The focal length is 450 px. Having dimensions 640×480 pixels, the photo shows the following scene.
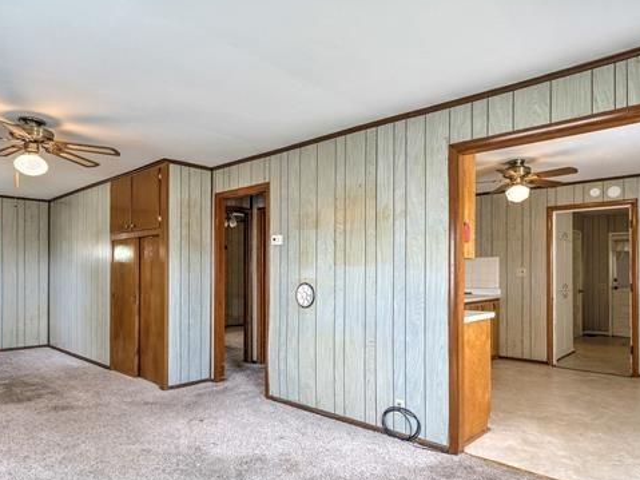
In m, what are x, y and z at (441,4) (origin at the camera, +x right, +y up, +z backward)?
(0.56, 1.10, -2.23)

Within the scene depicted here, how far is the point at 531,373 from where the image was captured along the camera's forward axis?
597 cm

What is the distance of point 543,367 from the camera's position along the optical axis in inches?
253

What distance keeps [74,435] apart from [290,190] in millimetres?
2872

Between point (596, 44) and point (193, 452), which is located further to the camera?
point (193, 452)

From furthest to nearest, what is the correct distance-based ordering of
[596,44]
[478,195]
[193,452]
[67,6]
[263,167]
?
[478,195], [263,167], [193,452], [596,44], [67,6]

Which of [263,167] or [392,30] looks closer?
[392,30]

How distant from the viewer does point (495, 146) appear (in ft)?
11.0

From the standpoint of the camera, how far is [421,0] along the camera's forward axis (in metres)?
2.19

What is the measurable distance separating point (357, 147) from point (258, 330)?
339 cm

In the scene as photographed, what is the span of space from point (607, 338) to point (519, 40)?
9196mm

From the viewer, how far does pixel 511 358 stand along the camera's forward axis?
22.7 ft

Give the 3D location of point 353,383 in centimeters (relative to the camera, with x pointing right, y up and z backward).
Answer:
(28, -124, -390)

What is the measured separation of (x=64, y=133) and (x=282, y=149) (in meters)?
2.02

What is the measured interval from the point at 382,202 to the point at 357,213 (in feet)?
0.90

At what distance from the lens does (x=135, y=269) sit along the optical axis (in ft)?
17.8

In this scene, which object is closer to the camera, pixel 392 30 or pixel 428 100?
pixel 392 30

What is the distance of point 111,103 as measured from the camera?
3.37 m

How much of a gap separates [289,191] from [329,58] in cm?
197

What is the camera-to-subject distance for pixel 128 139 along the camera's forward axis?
14.1ft

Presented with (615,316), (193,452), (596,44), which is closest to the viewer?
(596,44)

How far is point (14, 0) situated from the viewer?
6.76 ft

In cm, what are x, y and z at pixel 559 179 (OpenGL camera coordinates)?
(323, 80, -643)
